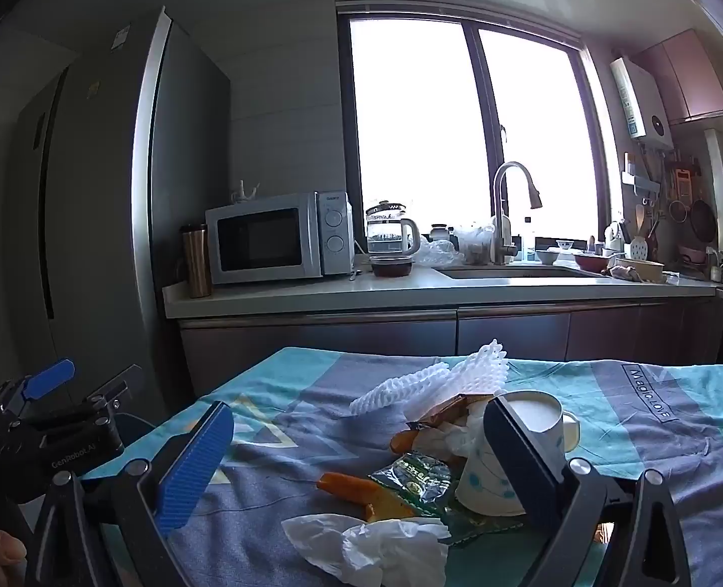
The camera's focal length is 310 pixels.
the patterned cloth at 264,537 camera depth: 16.9 cm
